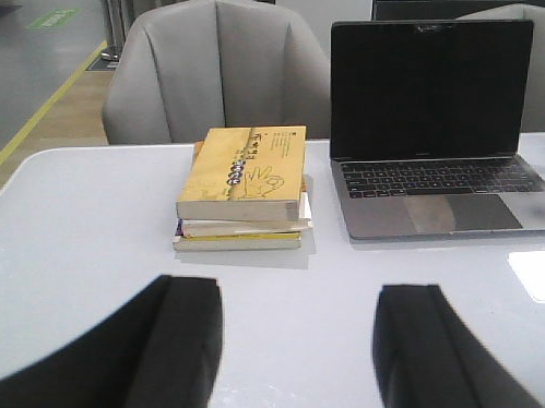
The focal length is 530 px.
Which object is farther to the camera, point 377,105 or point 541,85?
point 541,85

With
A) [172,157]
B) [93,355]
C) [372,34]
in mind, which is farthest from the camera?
[172,157]

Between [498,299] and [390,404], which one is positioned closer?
[390,404]

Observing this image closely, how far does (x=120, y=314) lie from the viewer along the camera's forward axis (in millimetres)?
97

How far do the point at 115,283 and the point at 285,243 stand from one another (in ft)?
0.649

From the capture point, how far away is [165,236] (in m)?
0.682

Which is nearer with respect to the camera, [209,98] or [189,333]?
[189,333]

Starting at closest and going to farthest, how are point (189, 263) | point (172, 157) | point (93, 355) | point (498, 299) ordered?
point (93, 355), point (498, 299), point (189, 263), point (172, 157)

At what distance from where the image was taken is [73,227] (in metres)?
0.706

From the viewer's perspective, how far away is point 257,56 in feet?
3.654

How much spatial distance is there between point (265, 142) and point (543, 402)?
464 mm

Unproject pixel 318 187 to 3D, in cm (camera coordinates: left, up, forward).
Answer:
(-6.7, 2.5, 77.8)

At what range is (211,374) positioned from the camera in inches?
4.19

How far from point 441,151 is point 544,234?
8.72 inches

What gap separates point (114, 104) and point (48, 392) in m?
1.018

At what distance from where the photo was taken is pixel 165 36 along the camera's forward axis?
3.590 feet

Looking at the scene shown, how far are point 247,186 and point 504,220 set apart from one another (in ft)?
1.088

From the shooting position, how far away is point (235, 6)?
44.33 inches

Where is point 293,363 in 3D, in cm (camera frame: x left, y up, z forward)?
(-2.0, -14.9, 50.2)

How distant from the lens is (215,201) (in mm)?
631

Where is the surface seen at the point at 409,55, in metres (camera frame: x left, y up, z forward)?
(-0.200, 0.219, 0.774)

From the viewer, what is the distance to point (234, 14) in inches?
43.99

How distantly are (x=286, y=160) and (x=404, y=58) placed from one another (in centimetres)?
24.7
